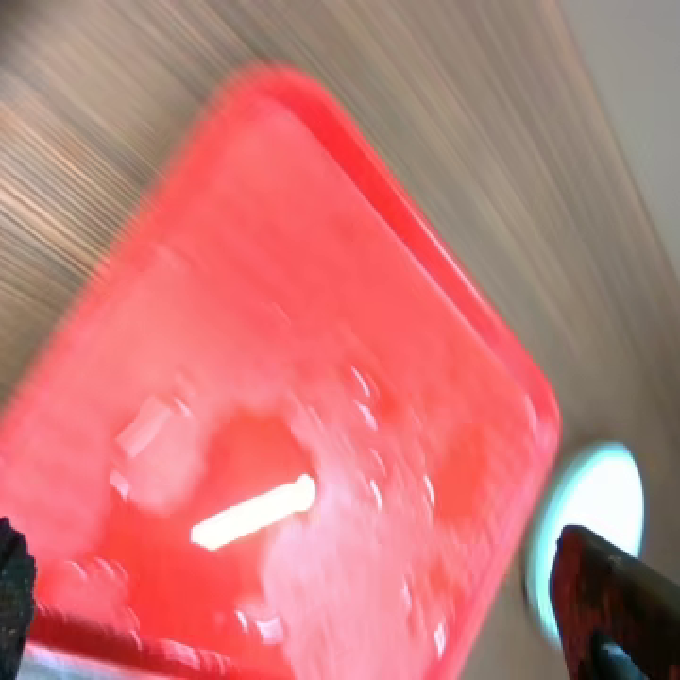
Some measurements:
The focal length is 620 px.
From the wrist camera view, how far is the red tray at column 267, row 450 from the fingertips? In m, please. About 0.251 meters.
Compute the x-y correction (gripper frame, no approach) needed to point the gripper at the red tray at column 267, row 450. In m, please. 0.013 meters to the left, 0.134 meters down.
